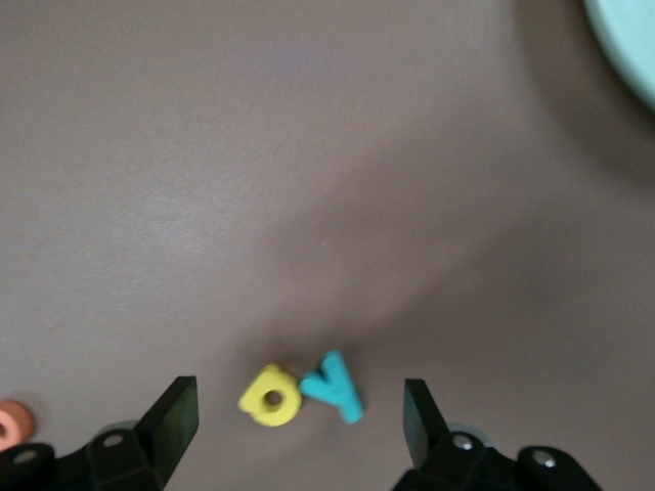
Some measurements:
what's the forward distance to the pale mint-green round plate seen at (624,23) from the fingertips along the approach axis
0.8 centimetres
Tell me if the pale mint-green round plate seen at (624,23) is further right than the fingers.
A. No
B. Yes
B. Yes
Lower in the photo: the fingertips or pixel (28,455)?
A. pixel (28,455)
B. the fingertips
A. pixel (28,455)
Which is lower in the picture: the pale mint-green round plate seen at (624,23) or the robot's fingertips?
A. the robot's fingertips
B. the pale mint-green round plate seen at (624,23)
A. the robot's fingertips
